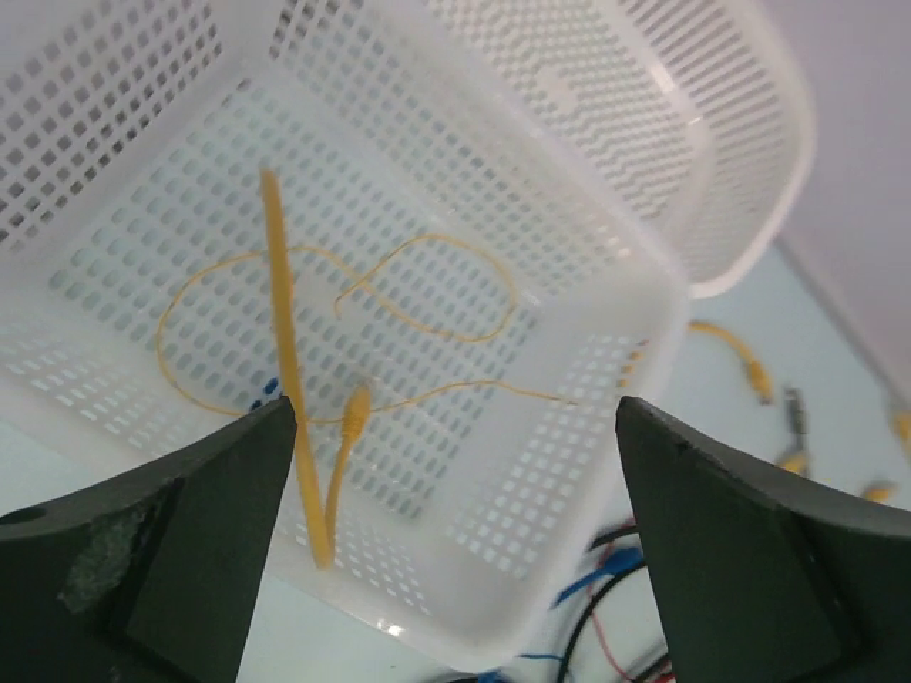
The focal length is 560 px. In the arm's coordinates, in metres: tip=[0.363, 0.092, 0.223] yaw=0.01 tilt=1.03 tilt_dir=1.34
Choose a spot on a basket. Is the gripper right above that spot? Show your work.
Basket: pixel (147, 110)
Going straight down, the gripper lands at: (331, 406)
Gap right in the picture ≈ -0.106 m
Gap up in the picture ≈ 0.162 m
Picture right, in the arm's axes = (cos(yaw), sin(yaw)) = (cos(0.01), sin(0.01)) = (1.000, 0.010)
Picture up, in the arm's axes = (-sin(yaw), cos(yaw)) = (-0.010, 1.000)
Move = gap right × picture right + gap up × picture up = -0.106 × (1.000, 0.010) + 0.162 × (-0.010, 1.000) = (-0.108, 0.161) m
Goal = tip + move = (0.363, 0.092) + (-0.108, 0.161) = (0.255, 0.253) m
Length of the move = √((-0.108)² + 0.161²) = 0.194 m
Lined up (within 0.02 m)? 0.194 ≥ 0.02, so no
